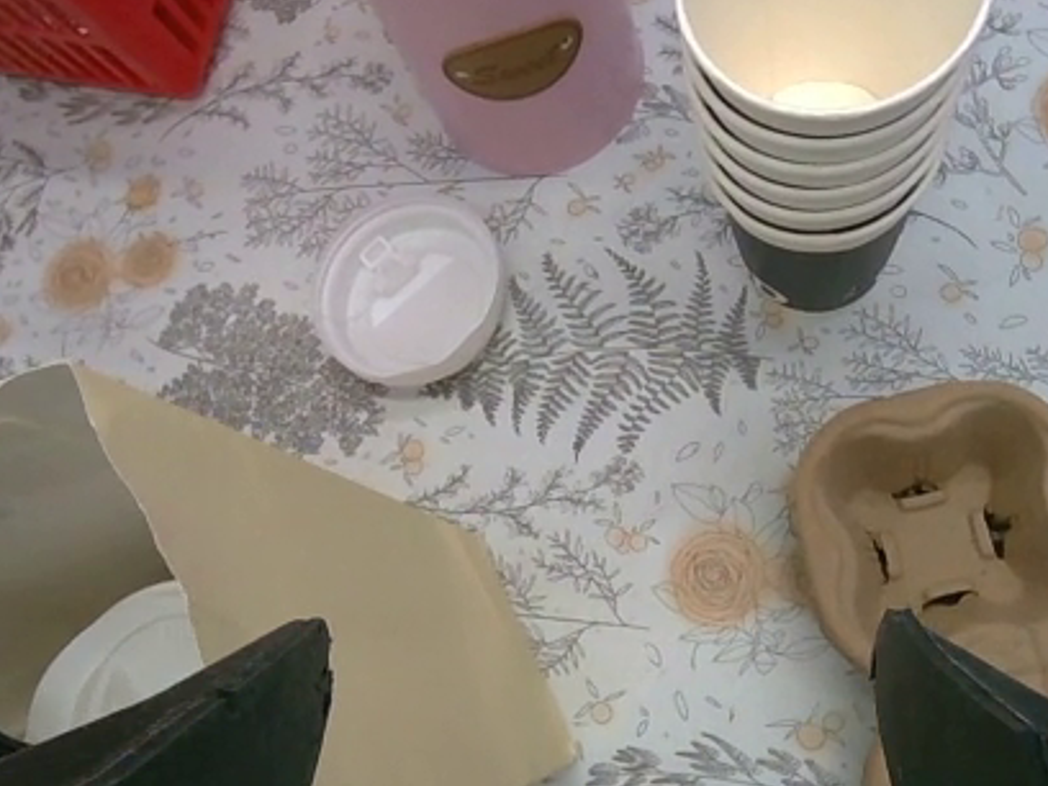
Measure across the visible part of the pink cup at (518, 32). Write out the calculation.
Real size ≈ 9.8 cm
Opposite edges: (403, 60), (628, 6)
Size in pixels = √((628 − 403)² + (60 − 6)²) = 231 px
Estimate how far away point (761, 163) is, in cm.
30.3
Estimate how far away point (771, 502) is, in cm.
44.1
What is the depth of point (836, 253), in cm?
36.0
